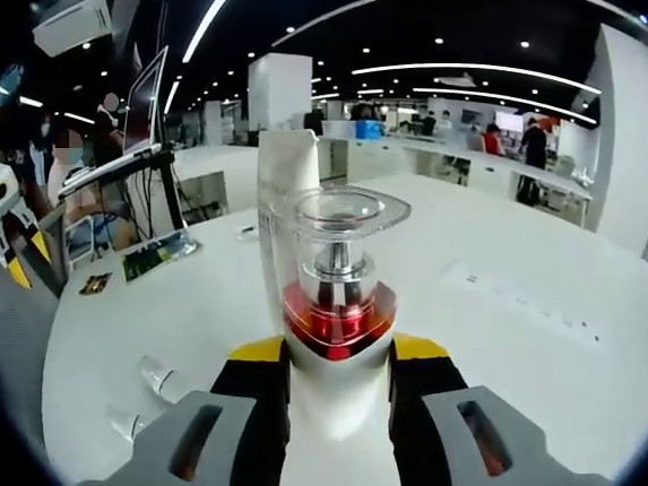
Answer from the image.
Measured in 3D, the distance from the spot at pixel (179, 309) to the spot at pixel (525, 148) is 4.43 m.
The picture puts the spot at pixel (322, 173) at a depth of 3.72 m.
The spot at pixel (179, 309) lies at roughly 0.25 m from the camera.
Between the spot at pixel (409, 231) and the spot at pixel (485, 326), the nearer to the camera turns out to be the spot at pixel (485, 326).
